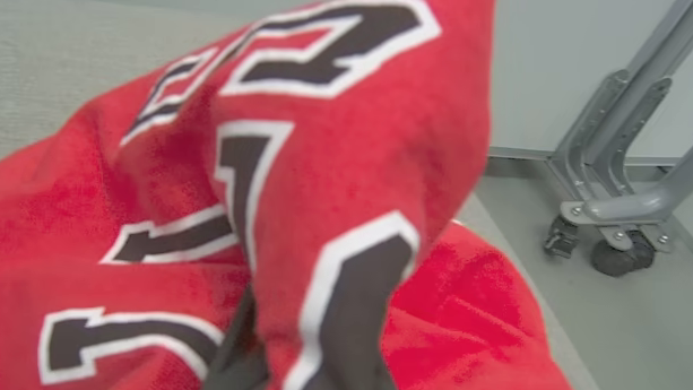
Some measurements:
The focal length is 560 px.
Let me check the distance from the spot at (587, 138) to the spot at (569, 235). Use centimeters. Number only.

21.2

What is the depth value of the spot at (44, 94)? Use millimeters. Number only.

251

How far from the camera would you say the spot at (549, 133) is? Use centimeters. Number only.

101.8

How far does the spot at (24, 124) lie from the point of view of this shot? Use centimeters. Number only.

23.1

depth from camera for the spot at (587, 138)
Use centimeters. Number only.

102.5

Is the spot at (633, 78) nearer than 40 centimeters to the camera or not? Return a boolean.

false

